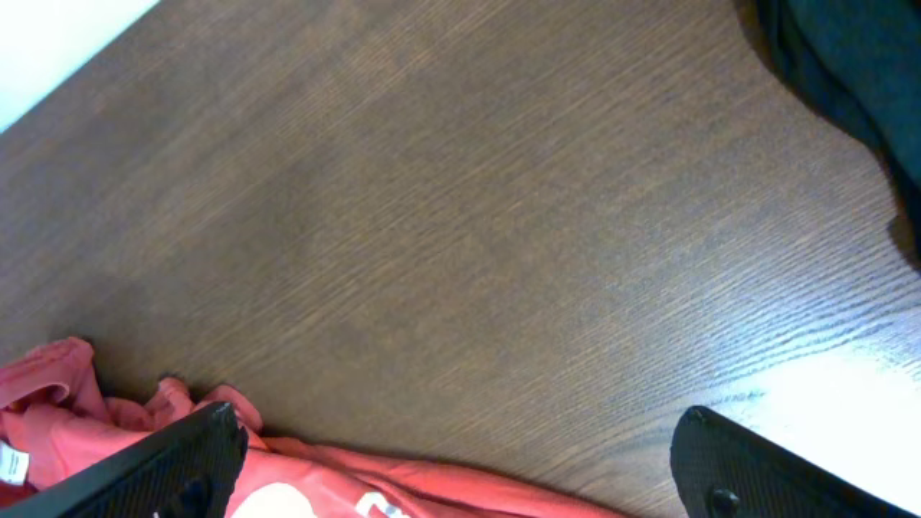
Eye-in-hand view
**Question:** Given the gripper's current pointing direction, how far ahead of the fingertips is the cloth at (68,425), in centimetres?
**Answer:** 14.3

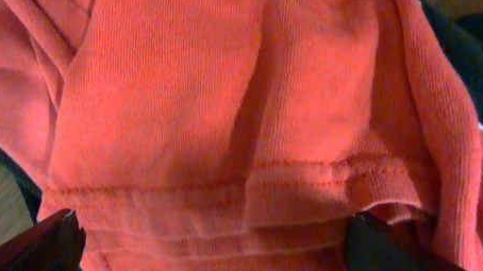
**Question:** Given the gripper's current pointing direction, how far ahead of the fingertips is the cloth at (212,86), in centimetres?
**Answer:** 2.6

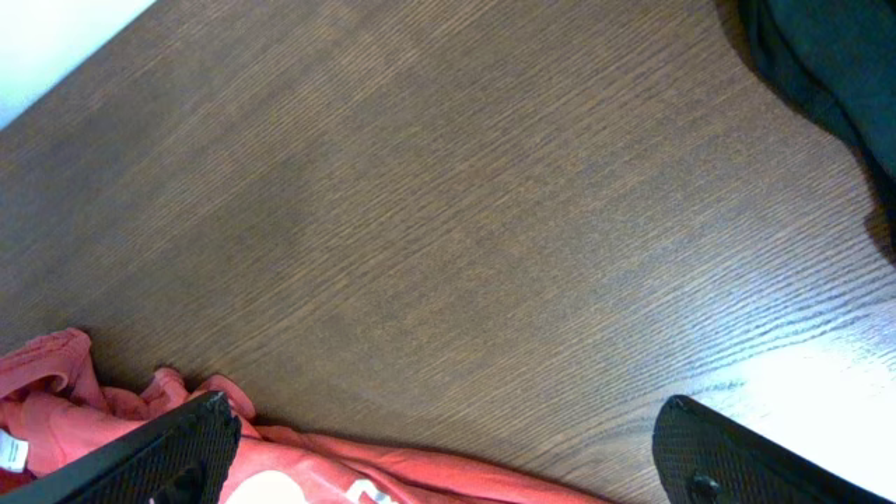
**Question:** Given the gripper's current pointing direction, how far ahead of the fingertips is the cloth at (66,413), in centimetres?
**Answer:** 14.3

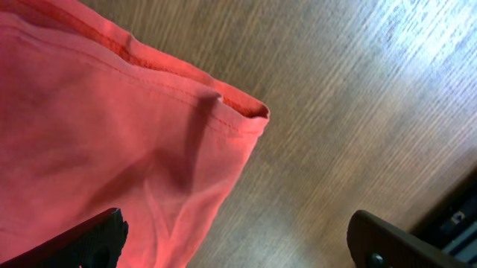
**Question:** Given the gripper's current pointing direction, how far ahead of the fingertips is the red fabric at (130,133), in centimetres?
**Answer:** 6.7

